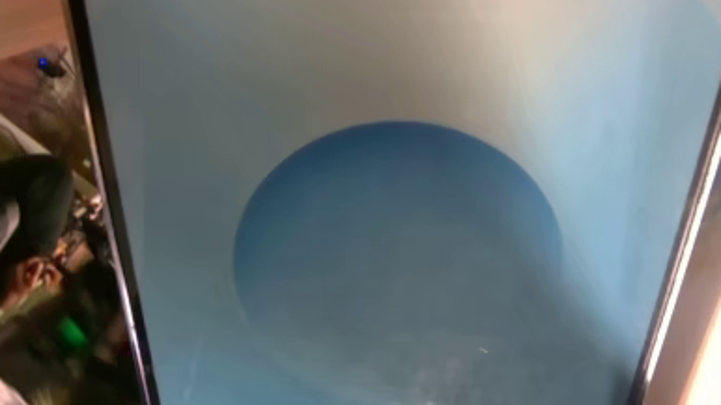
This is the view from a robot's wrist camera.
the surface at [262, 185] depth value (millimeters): 73
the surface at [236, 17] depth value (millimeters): 65
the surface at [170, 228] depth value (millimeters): 76
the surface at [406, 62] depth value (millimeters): 66
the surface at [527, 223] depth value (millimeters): 72
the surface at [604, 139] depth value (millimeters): 67
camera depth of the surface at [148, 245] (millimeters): 77
